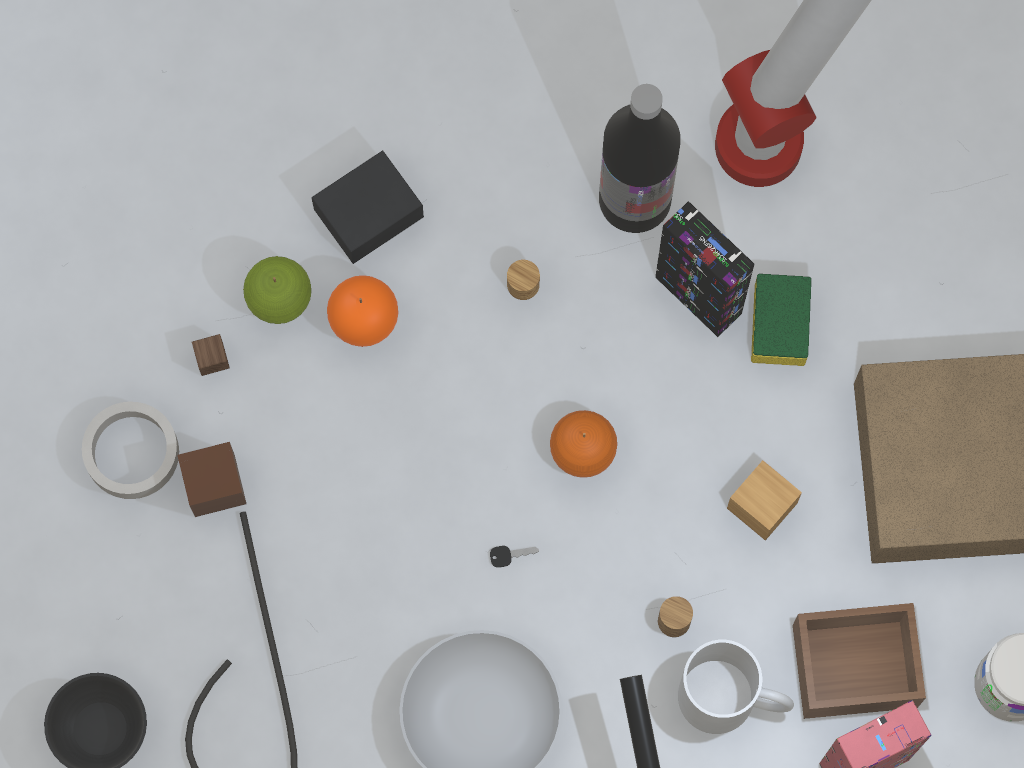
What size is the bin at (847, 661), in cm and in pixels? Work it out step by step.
True size ≈ 12.1 cm
Opposite edges: (797, 666), (919, 654)
Apparent size = √((919 - 797)² + (666 - 654)²) = 123 px
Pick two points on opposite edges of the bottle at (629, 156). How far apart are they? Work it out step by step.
True size ≈ 7.4 cm
Opposite edges: (602, 153), (677, 163)
Apparent size = √((677 - 602)² + (163 - 153)²) = 76 px
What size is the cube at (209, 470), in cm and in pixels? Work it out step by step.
True size ≈ 6.5 cm
Opposite edges: (204, 448), (219, 510)
Apparent size = √((219 - 204)² + (510 - 448)²) = 64 px
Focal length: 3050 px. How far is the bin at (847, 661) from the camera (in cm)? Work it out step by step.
Depth = focal length · true size / apparent size = 3050 · 12.1 / 123 = 300.0 cm
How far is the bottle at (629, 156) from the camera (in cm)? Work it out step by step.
Depth = focal length · true size / apparent size = 3050 · 7.4 / 76 = 297.0 cm
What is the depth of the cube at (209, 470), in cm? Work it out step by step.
Depth = focal length · true size / apparent size = 3050 · 6.5 / 64 = 309.8 cm
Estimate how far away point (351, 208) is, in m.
3.134
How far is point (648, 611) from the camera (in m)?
3.070
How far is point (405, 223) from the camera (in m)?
3.155
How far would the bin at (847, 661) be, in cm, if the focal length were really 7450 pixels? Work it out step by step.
Depth = focal length · true size / apparent size = 7450 · 12.1 / 123 = 732.9 cm
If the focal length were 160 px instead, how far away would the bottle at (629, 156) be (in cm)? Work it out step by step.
Depth = focal length · true size / apparent size = 160 · 7.4 / 76 = 15.6 cm
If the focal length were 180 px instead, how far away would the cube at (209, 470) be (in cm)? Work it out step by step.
Depth = focal length · true size / apparent size = 180 · 6.5 / 64 = 18.3 cm
